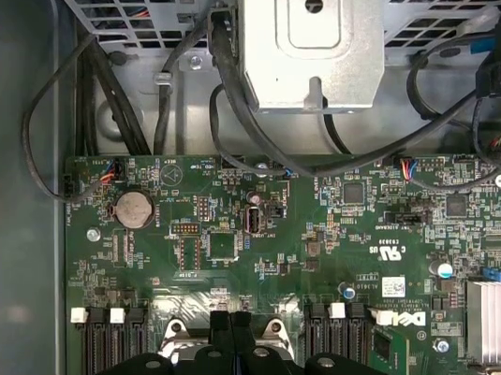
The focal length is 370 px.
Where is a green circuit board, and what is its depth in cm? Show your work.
Location: (233, 239)
Opposite edges: (65, 227), (465, 286)
Size in pixels = √((465 − 65)² + (286 − 227)²) = 404 px
Physical size ≈ 22.7 cm
Depth = focal length × physical size ÷ size in pixels = 370 × 22.7 ÷ 404 = 20.8 cm
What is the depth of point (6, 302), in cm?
15.4
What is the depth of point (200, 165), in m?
0.209
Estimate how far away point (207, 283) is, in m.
0.208
